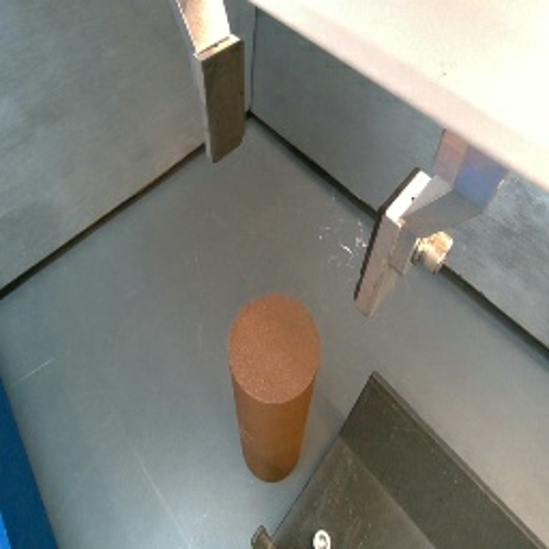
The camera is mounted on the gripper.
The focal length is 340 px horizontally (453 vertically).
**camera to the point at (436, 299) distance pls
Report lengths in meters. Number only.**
0.279

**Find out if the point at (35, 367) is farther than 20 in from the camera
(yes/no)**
No

